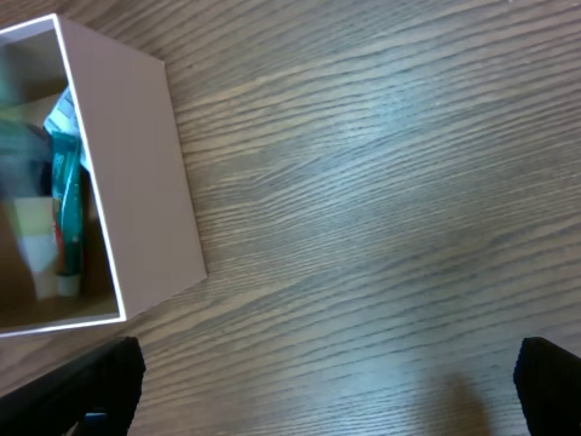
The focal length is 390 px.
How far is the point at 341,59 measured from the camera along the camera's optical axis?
0.954ft

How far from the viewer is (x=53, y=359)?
1.322ft

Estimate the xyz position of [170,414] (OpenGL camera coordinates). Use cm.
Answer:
(-11.0, -18.2, -37.2)

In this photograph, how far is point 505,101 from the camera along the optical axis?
0.26 meters

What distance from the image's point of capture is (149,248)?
27.5 centimetres

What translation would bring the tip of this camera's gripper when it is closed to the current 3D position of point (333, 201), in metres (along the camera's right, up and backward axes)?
(0.026, 0.047, -0.210)

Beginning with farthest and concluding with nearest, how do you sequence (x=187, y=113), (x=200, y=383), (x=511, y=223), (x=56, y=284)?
(x=56, y=284) → (x=200, y=383) → (x=187, y=113) → (x=511, y=223)

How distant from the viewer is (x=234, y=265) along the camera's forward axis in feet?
1.10

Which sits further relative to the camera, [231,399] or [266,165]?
[231,399]

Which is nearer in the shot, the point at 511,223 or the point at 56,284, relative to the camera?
the point at 511,223

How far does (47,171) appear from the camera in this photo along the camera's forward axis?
0.35 m

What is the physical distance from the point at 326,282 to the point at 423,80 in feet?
0.56

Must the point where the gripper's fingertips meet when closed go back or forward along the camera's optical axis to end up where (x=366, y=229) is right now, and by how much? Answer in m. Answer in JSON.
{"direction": "forward", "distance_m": 0.205}

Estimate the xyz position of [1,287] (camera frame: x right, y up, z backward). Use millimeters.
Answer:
(-255, -62, -369)

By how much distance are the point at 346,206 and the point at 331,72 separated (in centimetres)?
10.2

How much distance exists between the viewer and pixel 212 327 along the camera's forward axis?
1.144 ft

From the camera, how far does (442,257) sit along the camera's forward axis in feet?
0.94

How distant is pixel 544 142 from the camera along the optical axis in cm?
25.7

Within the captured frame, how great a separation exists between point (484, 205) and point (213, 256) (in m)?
0.22

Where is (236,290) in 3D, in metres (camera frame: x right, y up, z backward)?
(-0.045, -0.061, -0.338)

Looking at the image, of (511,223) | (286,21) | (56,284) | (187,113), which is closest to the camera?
(511,223)

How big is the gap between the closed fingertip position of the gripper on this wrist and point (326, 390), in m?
0.26

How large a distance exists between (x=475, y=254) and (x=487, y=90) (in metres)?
0.12

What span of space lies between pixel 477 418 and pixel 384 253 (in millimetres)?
147

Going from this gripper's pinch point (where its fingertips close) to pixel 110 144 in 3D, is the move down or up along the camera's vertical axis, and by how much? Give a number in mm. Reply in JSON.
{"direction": "up", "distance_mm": 81}

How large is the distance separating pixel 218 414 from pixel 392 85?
31.6 centimetres
